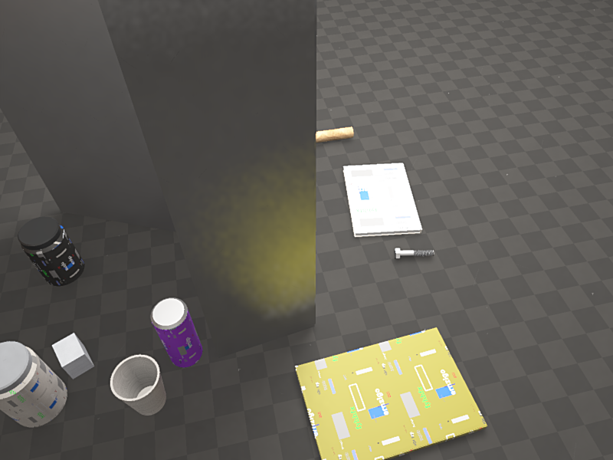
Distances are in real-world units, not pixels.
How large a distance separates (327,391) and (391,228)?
356 millimetres

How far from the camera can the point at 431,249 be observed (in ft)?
3.087

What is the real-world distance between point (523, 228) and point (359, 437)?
21.26 inches

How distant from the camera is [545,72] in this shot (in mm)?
1333

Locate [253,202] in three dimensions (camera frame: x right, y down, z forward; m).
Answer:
(-0.062, -0.032, 0.562)

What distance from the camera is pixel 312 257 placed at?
683mm

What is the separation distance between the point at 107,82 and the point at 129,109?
0.163ft

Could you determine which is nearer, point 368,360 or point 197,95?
point 197,95

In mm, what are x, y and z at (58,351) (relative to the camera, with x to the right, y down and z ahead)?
(-390, 191, 763)

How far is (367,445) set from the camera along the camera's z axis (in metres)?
0.697

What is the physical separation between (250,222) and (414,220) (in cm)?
48.1

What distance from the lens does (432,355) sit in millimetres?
786

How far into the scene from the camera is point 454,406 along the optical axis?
0.731 metres

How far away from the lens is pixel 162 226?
97.0cm

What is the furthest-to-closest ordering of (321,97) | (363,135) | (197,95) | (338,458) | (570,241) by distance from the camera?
(321,97)
(363,135)
(570,241)
(338,458)
(197,95)

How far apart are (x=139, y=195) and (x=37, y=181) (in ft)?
1.088

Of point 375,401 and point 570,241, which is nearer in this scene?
point 375,401

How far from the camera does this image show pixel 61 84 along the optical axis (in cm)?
74.5

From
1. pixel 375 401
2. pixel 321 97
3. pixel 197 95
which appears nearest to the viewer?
pixel 197 95

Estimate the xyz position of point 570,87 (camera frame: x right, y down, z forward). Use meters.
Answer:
(0.699, -0.377, 1.285)

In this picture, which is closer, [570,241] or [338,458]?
[338,458]

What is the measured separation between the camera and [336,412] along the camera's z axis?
728 millimetres

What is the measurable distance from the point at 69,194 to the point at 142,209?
15.4 centimetres
